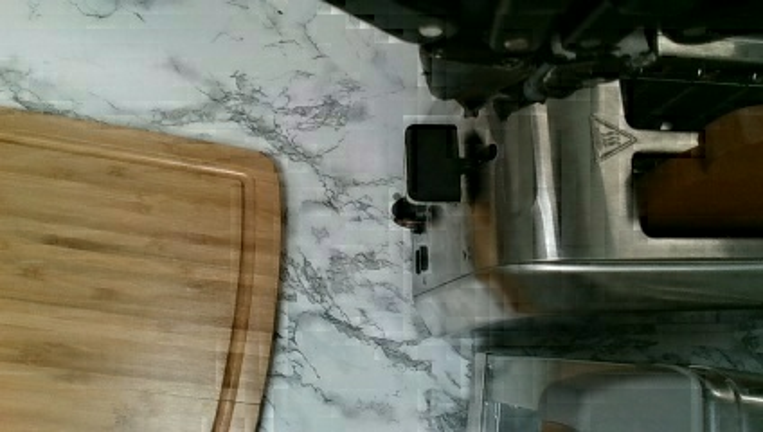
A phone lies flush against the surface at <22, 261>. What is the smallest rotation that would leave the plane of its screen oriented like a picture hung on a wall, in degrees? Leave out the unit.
89
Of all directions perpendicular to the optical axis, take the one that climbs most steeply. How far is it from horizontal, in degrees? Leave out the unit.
15
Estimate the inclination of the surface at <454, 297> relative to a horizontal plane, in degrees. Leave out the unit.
87
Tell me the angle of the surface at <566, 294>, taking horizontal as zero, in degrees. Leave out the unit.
48
